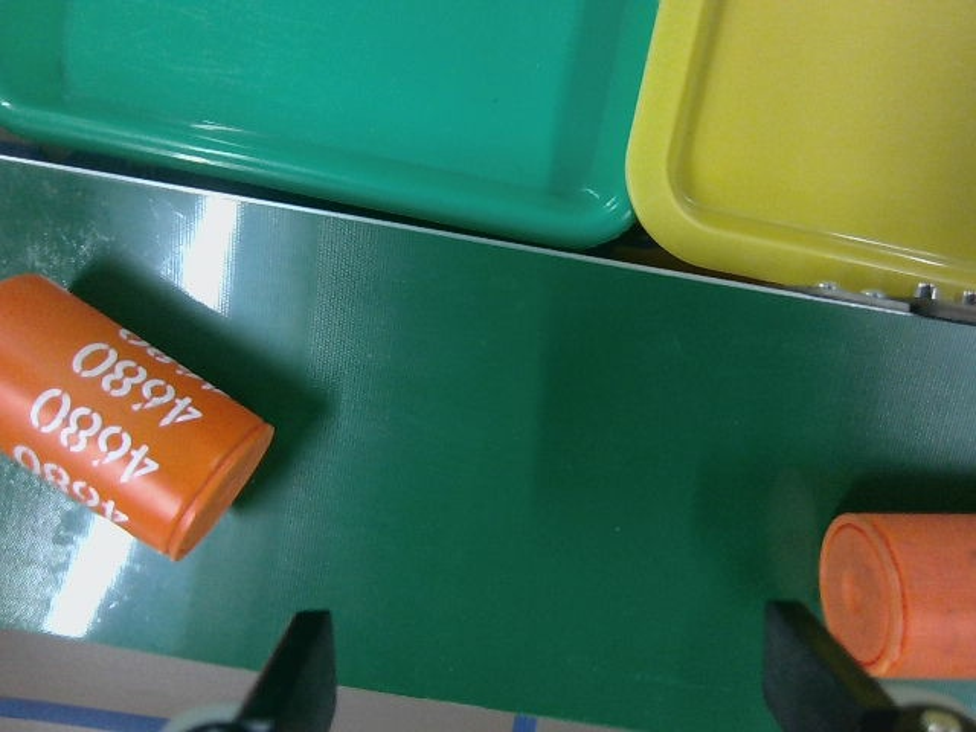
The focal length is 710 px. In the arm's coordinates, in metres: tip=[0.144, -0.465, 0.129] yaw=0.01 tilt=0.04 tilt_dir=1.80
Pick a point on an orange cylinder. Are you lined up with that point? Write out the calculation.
Orange cylinder: at (107, 418)
Going straight down, the gripper lands at: (531, 535)
Offset right in the image ≈ -0.111 m
Offset up in the image ≈ 0.045 m
Image right, in the arm's axes = (cos(yaw), sin(yaw)) = (cos(0.01), sin(0.01)) = (1.000, 0.010)
Image up, in the arm's axes = (-sin(yaw), cos(yaw)) = (-0.010, 1.000)
Move = offset right × image right + offset up × image up = -0.111 × (1.000, 0.010) + 0.045 × (-0.010, 1.000) = (-0.111, 0.044) m
Target = tip + move = (0.144, -0.465) + (-0.111, 0.044) = (0.033, -0.421) m
Length of the move = √((-0.111)² + 0.044²) = 0.119 m
Lined up (within 0.02 m)? 0.119 ≥ 0.02, so no
